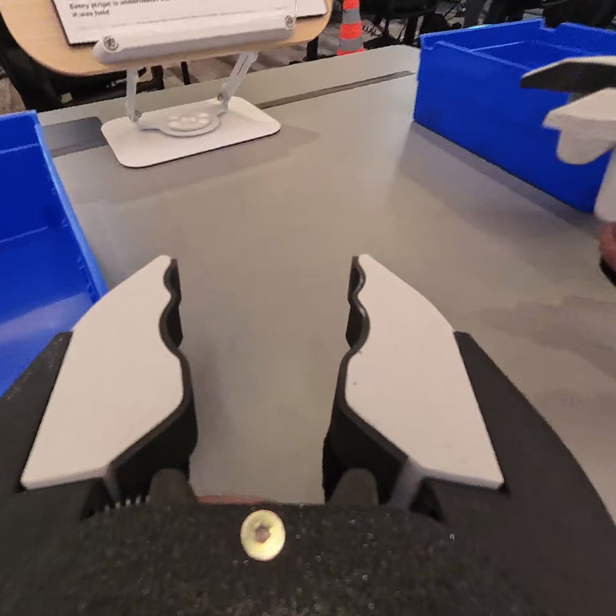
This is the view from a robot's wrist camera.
The orange cone at pixel (x=350, y=16) has a depth from the camera of sixty-five inches.
The nearer to the camera, of the grey table at pixel (x=304, y=216) and the tilted stand at pixel (x=192, y=128), is the grey table.
The distance separating the orange cone at pixel (x=350, y=16) and point (x=336, y=15) is roughly one hundred twenty-nine inches.
Comparing point (x=336, y=15) with point (x=365, y=171), the object at greater depth is point (x=336, y=15).
Point (x=345, y=204) is farther from the camera than point (x=274, y=435) by six inches.
Point (x=335, y=479) is more remote from the camera than point (x=46, y=383) by five inches.
